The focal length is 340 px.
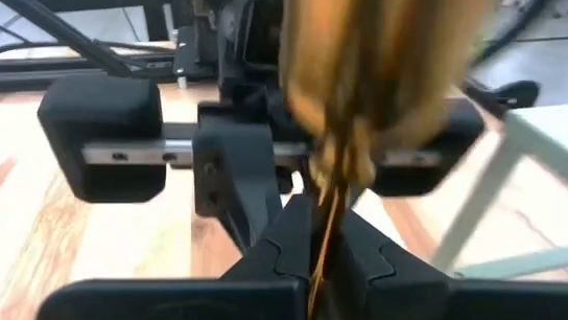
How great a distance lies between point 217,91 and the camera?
0.480 m

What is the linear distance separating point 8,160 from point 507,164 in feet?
1.433

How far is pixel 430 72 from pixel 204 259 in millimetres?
238

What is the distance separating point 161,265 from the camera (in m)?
0.260

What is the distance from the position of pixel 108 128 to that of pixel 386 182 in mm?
119

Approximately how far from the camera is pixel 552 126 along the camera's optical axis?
5.64 inches

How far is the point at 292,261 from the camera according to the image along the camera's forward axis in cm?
6.5

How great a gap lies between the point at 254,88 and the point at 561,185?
363 mm

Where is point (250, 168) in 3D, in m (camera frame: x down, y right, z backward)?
(0.003, -0.013, -0.127)

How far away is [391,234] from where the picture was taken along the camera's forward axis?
0.956 feet

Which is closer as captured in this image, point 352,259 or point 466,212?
point 352,259

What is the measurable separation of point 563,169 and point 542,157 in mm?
12

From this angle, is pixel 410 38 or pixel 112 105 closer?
pixel 410 38

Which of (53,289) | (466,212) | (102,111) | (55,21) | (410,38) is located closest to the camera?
(410,38)

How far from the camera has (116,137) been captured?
130 mm

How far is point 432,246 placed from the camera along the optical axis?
283 mm

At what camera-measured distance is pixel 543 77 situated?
8.370 feet

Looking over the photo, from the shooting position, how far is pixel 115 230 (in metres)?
0.285

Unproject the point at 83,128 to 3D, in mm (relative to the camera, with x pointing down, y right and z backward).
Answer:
(-12, -74, -124)

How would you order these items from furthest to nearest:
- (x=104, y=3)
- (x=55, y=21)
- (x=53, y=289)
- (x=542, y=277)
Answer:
(x=104, y=3)
(x=55, y=21)
(x=542, y=277)
(x=53, y=289)

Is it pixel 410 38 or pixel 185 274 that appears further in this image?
pixel 185 274

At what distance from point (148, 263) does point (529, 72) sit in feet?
10.538

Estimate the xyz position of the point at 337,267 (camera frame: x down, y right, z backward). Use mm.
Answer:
(24, 12, -77)
